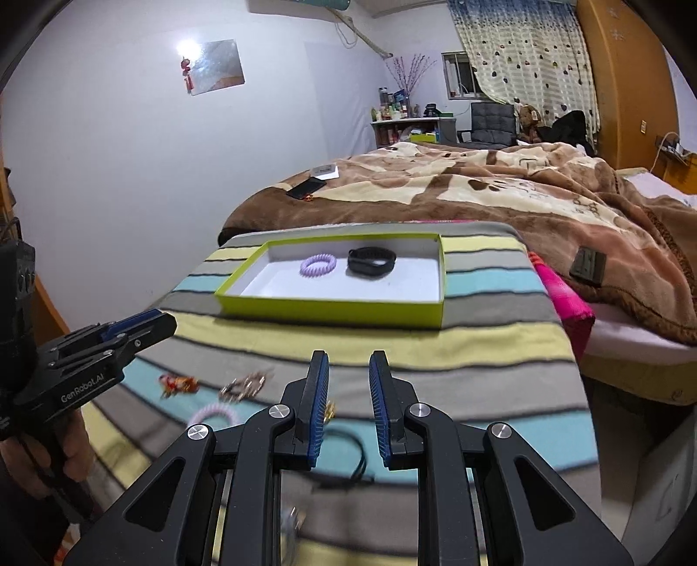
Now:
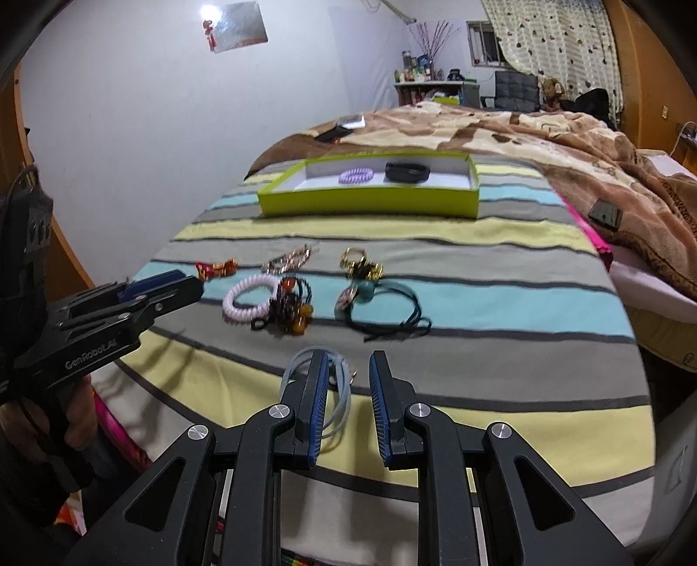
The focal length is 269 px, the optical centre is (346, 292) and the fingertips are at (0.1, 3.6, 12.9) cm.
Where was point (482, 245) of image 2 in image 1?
[442, 371]
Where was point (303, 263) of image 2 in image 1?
[258, 391]
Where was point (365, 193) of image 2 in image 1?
[321, 307]
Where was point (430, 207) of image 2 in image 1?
[390, 321]
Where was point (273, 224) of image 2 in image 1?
[232, 328]
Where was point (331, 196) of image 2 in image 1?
[288, 306]
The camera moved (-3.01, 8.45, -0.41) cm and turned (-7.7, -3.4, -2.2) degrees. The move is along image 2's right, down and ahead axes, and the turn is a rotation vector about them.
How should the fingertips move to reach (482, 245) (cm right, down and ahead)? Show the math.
In image 1: (442, 371)
Lens distortion: too large to triangulate
Estimated depth ≈ 21.7 cm
Right of the camera ≈ 12.1 cm
Down from the camera ≈ -4.2 cm
Offset = (right, down, depth) - fingertips = (12.1, -4.2, 21.7) - (0.1, 3.6, 12.9) = (12.0, -7.8, 8.8) cm
Between the fingers? no
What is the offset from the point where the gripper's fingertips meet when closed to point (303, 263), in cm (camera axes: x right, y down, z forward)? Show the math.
In image 1: (258, 391)
Lens distortion: too large to triangulate
Estimated depth ≈ 24.6 cm
Right of the camera = (x - centre x) · depth / focal length = (303 - 346) · 24.6 / 269 = -3.9 cm
Down from the camera = (y - centre y) · depth / focal length = (263 - 292) · 24.6 / 269 = -2.7 cm
Offset = (right, down, depth) - fingertips = (-3.9, -2.7, 24.6) - (0.1, 3.6, 12.9) = (-4.0, -6.3, 11.7) cm
Between the fingers? no
